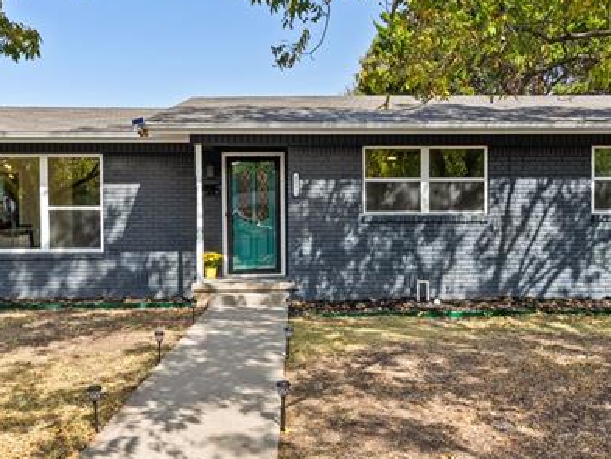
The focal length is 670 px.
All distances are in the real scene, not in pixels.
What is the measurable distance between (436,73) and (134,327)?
17.1 feet

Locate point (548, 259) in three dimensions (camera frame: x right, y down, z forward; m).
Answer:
(4.12, 0.51, 11.27)

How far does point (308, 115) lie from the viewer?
11.1m

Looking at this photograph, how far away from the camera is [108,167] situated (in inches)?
461

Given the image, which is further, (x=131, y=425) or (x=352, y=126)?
(x=352, y=126)

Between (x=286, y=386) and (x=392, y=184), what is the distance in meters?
6.61

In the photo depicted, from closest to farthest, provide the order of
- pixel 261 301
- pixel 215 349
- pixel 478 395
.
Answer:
pixel 478 395 → pixel 215 349 → pixel 261 301

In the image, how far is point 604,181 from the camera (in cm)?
1128

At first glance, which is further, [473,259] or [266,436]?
[473,259]

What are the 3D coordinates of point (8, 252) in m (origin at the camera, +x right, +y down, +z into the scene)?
(-5.10, 0.41, 11.65)

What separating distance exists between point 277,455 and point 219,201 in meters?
7.63

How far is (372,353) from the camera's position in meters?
7.45

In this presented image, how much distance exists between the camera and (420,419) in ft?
16.8

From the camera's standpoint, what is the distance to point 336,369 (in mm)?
6734

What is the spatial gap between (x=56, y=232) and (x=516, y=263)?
7950 millimetres

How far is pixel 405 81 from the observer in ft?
27.2

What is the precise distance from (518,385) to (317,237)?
5487mm

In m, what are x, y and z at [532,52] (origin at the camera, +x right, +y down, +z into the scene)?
(2.72, -2.11, 7.98)

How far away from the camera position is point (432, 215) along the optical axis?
1119cm

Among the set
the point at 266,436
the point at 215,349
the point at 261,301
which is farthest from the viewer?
the point at 261,301

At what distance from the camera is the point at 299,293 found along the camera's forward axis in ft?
36.2

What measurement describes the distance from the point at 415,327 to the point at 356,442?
15.6ft

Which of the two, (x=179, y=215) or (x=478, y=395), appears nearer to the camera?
(x=478, y=395)
